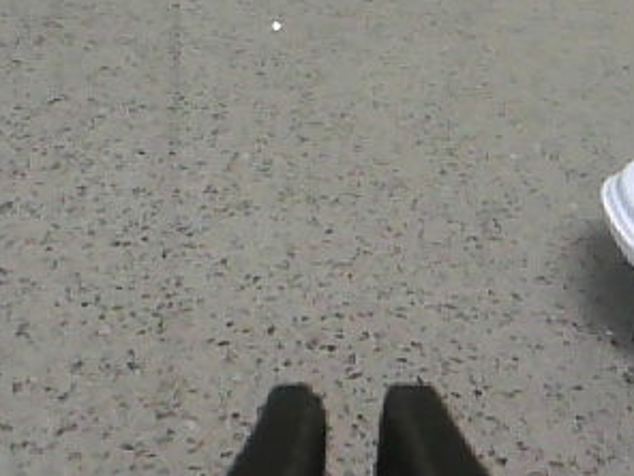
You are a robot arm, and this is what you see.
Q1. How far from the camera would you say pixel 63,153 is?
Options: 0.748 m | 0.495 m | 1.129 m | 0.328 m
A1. 0.328 m

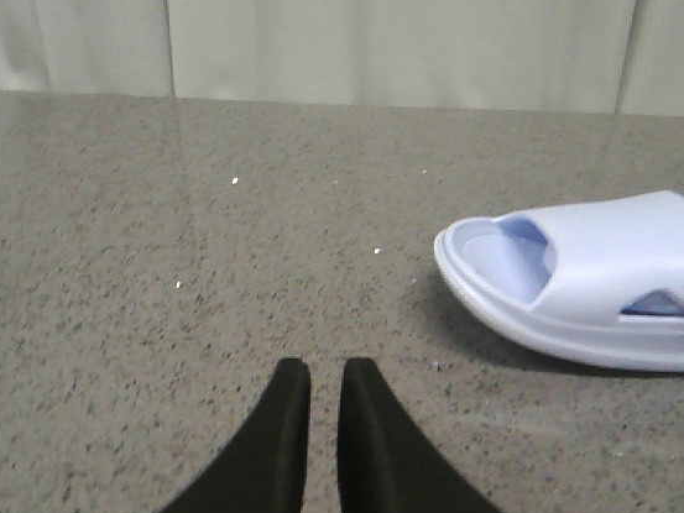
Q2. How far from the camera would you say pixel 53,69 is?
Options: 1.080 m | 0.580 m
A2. 0.580 m

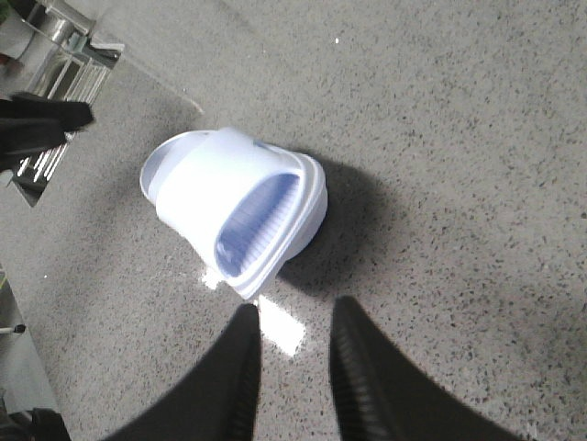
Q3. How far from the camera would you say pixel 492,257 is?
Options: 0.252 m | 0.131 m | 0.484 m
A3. 0.252 m

